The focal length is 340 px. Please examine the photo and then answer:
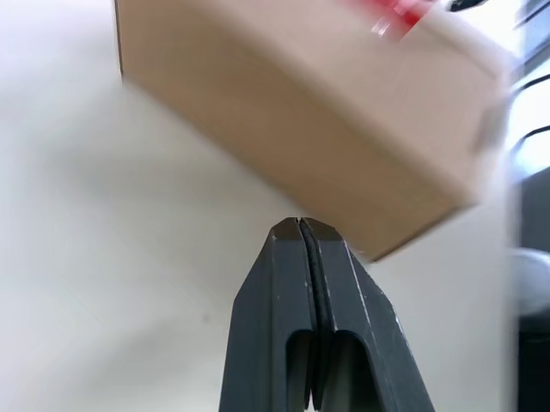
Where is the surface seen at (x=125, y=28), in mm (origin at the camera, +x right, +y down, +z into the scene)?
(-60, -72, 134)

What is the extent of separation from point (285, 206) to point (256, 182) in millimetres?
17

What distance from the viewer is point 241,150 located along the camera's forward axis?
14.8cm

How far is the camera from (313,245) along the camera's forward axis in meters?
0.07

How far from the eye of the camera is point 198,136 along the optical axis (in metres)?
0.15

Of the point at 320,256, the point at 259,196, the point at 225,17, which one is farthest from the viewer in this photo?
the point at 259,196

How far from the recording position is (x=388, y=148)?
104 millimetres

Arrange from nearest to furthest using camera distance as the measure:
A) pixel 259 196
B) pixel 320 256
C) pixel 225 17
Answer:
pixel 320 256 → pixel 225 17 → pixel 259 196

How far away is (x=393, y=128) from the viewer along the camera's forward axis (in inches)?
4.02

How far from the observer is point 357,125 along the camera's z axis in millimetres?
102

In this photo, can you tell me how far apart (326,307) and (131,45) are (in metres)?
0.14

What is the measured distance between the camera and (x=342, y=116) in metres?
0.10

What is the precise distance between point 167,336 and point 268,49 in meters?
0.10

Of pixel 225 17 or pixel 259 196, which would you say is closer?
pixel 225 17

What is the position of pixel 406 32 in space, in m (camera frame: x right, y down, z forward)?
(0.050, -0.067, 0.128)

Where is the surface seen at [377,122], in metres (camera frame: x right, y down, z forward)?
(0.030, -0.025, 0.100)

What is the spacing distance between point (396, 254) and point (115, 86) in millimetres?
147

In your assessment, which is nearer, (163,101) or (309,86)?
(309,86)

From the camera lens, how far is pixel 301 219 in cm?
8.9

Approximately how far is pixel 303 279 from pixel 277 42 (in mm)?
76

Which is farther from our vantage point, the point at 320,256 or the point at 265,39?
the point at 265,39

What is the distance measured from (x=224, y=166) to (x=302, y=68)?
0.197ft

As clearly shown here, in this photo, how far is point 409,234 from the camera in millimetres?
124
